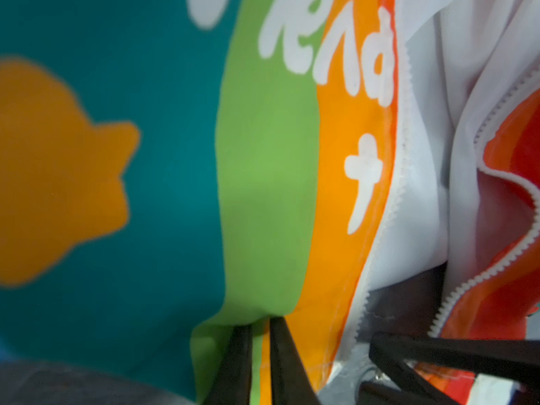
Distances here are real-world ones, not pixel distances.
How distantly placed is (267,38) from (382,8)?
57 millimetres

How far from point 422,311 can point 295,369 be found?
0.142 metres

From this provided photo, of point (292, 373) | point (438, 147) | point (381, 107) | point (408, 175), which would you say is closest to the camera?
point (292, 373)

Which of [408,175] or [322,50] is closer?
[322,50]

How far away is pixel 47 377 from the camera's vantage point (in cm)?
6.4

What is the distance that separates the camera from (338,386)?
0.438ft

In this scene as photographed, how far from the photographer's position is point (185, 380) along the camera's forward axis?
0.265 feet

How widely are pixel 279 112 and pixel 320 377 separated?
0.118m

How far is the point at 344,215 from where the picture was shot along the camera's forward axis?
10.2 cm

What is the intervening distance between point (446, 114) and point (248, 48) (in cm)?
14.1

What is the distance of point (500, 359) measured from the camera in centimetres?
10.5

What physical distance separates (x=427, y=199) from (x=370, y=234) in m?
0.052

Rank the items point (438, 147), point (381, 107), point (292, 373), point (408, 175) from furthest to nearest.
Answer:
point (438, 147), point (408, 175), point (381, 107), point (292, 373)

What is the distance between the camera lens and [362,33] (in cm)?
8.5

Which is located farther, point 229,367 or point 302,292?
point 302,292

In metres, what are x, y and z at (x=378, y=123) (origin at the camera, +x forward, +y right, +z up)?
(0.099, 0.044, 0.030)

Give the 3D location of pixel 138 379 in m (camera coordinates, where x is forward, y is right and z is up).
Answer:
(0.077, -0.044, -0.055)

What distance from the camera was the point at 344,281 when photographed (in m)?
0.112

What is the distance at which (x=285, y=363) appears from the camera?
6.7 centimetres

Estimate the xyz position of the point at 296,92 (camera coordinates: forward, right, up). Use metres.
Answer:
(0.073, 0.008, 0.032)

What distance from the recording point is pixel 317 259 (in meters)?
0.100

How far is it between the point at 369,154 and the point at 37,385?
0.432 ft
